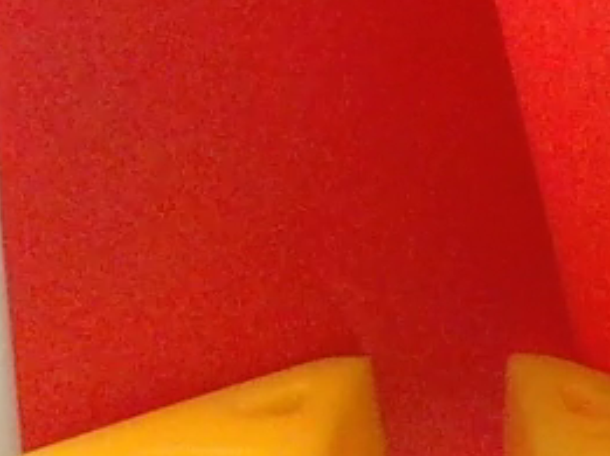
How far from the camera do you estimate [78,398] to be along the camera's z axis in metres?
0.078

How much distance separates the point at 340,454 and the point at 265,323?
13 millimetres

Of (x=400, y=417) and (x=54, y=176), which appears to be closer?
(x=54, y=176)

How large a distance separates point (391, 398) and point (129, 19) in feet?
0.153

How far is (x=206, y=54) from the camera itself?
73 millimetres

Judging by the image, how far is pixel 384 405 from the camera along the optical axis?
0.094 metres

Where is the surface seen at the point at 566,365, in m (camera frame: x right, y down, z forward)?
(0.024, 0.013, 0.085)

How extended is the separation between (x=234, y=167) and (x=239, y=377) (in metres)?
0.020

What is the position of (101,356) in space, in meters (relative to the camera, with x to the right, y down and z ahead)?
(-0.016, 0.010, 0.078)

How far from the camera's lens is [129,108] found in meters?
0.072

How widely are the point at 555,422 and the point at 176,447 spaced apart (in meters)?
0.030

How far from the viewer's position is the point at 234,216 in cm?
7.9

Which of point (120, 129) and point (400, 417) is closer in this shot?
point (120, 129)

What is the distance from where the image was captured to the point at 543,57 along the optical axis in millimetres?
78

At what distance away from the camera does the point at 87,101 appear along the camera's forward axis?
70 mm

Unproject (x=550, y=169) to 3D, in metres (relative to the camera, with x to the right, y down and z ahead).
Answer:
(0.023, -0.005, 0.083)

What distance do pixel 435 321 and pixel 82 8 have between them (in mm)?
47

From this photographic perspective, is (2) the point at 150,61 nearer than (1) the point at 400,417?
Yes

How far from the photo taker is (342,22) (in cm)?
7.8

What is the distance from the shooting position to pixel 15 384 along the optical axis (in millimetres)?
77
